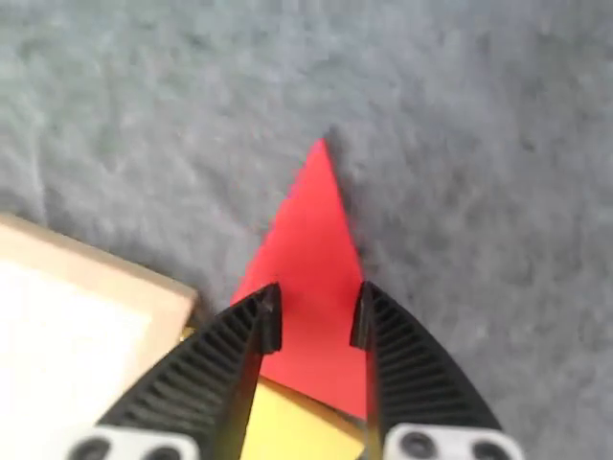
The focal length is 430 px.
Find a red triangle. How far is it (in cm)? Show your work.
Location: (307, 254)
Edges: (242, 282), (361, 278)
Size in the image = √((361 - 242)² + (282 - 278)²) = 119 px
True size ≈ 3.5 cm
Distance from the camera = focal length · true size / size in the image = 430 · 3.5 / 119 = 12.6 cm
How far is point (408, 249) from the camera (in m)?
0.12
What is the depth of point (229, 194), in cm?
11.8
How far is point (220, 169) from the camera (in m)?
0.12
